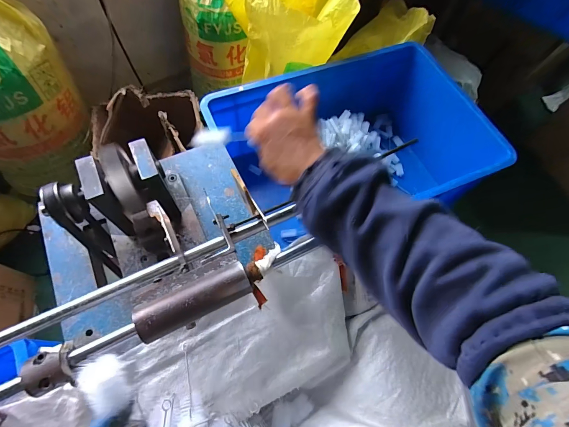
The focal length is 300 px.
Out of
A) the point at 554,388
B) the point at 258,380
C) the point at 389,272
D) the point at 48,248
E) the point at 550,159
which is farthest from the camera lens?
the point at 550,159

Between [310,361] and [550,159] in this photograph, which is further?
[550,159]

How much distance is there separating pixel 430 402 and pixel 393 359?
0.194 feet

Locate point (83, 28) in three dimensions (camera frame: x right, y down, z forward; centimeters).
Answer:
(-63.5, -58.2, 94.3)

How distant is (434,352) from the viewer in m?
0.251

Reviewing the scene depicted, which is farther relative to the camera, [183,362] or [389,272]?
[183,362]

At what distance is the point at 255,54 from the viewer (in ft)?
2.744

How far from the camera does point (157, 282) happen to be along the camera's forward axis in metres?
0.328

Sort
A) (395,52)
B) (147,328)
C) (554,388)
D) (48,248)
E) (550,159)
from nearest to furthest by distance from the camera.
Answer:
1. (554,388)
2. (147,328)
3. (48,248)
4. (395,52)
5. (550,159)

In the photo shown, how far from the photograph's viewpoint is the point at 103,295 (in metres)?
0.331

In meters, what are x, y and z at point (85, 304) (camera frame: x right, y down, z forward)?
(-0.217, 0.099, 0.327)

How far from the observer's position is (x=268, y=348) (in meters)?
0.401

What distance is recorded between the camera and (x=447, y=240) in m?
0.245

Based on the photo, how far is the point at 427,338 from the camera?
259mm

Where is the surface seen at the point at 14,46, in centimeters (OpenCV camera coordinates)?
(-67.0, -41.3, 74.1)

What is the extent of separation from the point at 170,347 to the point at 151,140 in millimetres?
747

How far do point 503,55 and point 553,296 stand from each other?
145.4cm

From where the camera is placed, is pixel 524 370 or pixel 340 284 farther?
pixel 340 284

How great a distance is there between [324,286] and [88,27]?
3.594 ft

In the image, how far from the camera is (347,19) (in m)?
0.734

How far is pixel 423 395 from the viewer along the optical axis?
368 mm

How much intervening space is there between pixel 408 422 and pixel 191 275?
0.311 meters

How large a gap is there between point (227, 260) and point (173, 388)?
18.7 centimetres
